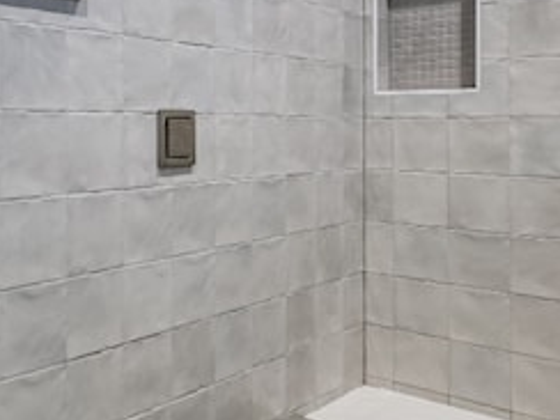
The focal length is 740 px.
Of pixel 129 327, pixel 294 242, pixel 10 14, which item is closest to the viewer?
pixel 10 14

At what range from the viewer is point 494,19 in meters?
2.12

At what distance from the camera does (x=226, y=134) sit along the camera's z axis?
66.9 inches

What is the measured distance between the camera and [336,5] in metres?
2.13

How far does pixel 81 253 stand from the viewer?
1321 millimetres

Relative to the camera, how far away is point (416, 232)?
89.8 inches

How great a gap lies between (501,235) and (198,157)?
0.94 metres

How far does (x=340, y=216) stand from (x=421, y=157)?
0.28m

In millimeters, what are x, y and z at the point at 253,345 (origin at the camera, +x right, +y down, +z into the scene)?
(-75, 322, 1852)

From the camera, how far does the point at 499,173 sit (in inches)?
84.7

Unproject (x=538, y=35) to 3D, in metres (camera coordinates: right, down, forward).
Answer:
(0.64, -0.45, 2.07)

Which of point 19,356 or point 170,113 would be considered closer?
point 19,356

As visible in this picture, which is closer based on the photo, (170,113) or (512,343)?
(170,113)

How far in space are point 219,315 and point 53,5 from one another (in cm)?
82

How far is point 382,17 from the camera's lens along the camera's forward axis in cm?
230

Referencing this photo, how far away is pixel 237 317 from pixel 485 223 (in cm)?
78

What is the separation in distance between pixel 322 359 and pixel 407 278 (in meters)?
0.35

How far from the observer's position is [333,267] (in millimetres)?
2207

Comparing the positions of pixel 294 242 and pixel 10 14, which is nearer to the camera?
pixel 10 14

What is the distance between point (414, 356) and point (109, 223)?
1.22 meters

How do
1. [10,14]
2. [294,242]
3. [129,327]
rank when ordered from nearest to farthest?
1. [10,14]
2. [129,327]
3. [294,242]

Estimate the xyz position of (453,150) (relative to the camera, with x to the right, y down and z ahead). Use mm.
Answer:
(455, -172, 2203)

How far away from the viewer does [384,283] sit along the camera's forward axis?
2.34m
